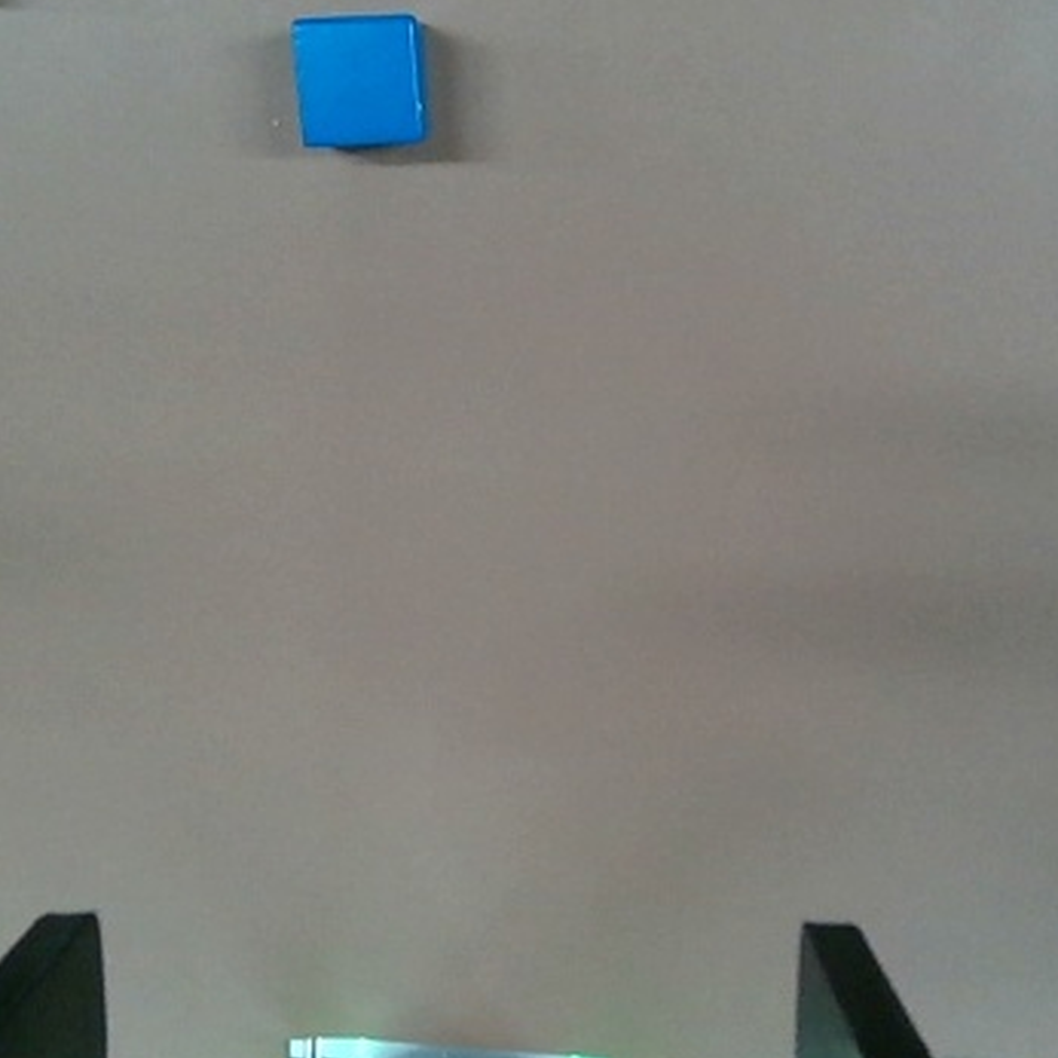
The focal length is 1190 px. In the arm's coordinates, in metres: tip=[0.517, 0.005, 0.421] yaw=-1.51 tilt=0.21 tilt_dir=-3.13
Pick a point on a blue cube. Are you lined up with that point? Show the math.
Blue cube: pixel (362, 62)
Spot straight below the gripper: (517, 363)
Gap right in the picture ≈ -0.059 m
Gap up in the picture ≈ 0.133 m
Picture right, in the arm's axes = (cos(yaw), sin(yaw)) = (cos(-1.51), sin(-1.51)) = (0.061, -0.998)
Picture up, in the arm's axes = (-sin(yaw), cos(yaw)) = (0.998, 0.061)
Move = gap right × picture right + gap up × picture up = -0.059 × (0.061, -0.998) + 0.133 × (0.998, 0.061) = (0.129, 0.067) m
New position = tip + move = (0.517, 0.005) + (0.129, 0.067) = (0.646, 0.072) m
Length of the move = √(0.129² + 0.067²) = 0.145 m
Lined up (within 0.02 m)? 0.145 ≥ 0.02, so no
